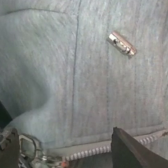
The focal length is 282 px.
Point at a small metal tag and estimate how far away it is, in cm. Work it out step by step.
Position in the image: (122, 45)
Edges: (110, 33), (133, 55)
Apparent span = √((133 - 110)² + (55 - 33)²) = 32 px
True span ≈ 2.3 cm
Distance = focal length · true span / apparent span = 282 · 2.3 / 32 = 20.3 cm
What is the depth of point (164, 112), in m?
0.201
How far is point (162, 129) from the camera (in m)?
0.197
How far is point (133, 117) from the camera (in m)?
0.196
